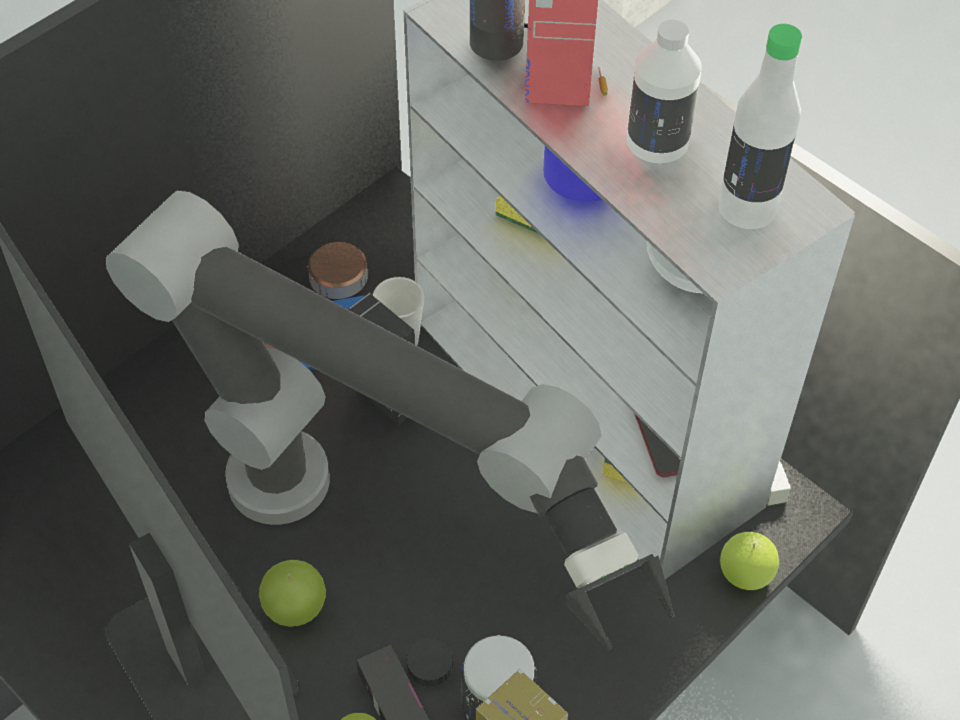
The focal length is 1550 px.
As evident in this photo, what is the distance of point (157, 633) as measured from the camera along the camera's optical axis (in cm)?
191.6

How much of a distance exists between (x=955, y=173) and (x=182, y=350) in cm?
179.7

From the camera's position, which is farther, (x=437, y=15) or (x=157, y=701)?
(x=157, y=701)

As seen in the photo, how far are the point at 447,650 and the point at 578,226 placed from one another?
549 mm

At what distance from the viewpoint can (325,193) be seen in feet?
7.526

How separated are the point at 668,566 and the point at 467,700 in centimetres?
32.1

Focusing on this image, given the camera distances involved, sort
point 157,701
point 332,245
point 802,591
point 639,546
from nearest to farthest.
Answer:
point 157,701 → point 639,546 → point 332,245 → point 802,591

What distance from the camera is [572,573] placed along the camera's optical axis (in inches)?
69.30

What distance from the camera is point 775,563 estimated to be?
6.340 feet

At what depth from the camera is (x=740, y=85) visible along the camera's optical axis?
133.06 inches

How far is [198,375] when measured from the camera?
2.158 m

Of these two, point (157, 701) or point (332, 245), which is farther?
point (332, 245)

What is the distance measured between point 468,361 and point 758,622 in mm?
800

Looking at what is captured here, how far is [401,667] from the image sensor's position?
1.862 m

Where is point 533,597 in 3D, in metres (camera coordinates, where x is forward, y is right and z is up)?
(1.960, 0.068, -0.300)

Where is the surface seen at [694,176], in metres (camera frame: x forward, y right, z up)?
(1.600, 0.221, 0.189)

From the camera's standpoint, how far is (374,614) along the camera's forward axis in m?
1.944
